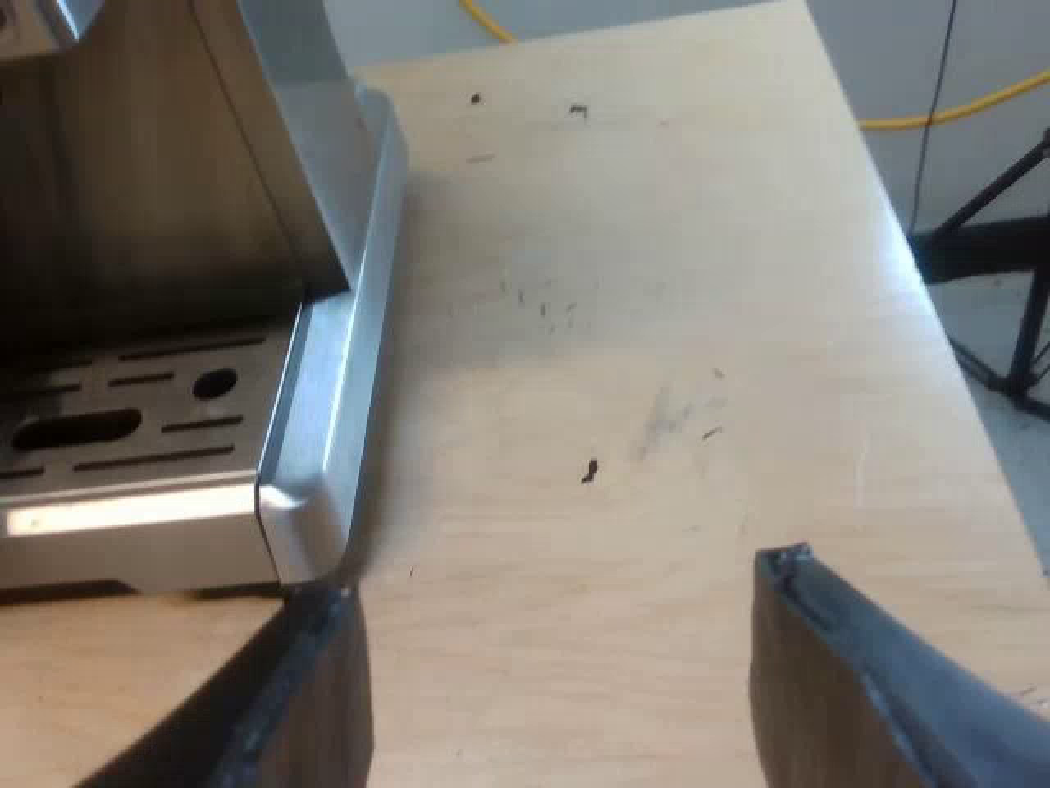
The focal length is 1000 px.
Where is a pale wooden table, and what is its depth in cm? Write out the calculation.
Pixel: (657, 329)
Opposite edges: (383, 413), (959, 383)
Span in pixels = sqrt((959 - 383)^2 + (413 - 383)^2) = 577 px
True span: about 25.9 cm
Distance = focal length * true span / span in pixels = 1000 * 25.9 / 577 = 44.9 cm
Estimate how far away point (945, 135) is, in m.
1.289
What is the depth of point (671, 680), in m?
0.360
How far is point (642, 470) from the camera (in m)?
0.428
